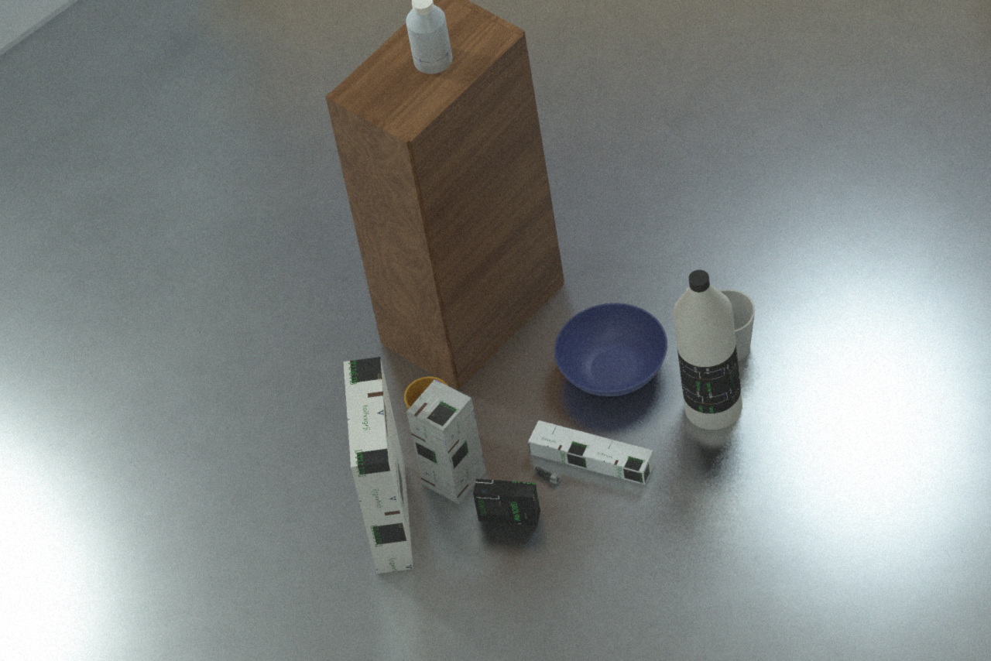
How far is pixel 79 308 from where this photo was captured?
233.80 inches

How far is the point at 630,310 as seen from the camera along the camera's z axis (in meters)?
5.744

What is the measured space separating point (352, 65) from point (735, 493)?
1.113 m

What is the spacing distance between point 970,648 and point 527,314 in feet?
3.020

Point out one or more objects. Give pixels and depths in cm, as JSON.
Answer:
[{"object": "box", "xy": [506, 501], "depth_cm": 553.2}]

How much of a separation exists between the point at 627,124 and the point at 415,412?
795mm

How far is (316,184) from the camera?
19.835 ft

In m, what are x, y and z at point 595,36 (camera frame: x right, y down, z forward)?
(0.167, -0.488, 6.179)

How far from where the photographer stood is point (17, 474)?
18.838ft

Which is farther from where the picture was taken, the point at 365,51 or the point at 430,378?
the point at 365,51

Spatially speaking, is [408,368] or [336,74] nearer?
[408,368]

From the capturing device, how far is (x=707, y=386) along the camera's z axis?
5558 millimetres

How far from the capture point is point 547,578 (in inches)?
216.72

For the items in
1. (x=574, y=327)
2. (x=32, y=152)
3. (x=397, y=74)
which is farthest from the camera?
(x=32, y=152)

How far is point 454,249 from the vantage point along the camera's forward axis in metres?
5.537

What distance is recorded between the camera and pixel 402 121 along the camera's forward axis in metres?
5.328

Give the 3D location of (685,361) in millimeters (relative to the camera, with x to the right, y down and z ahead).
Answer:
(283, 47, 5534)

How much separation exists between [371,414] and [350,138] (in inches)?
15.85
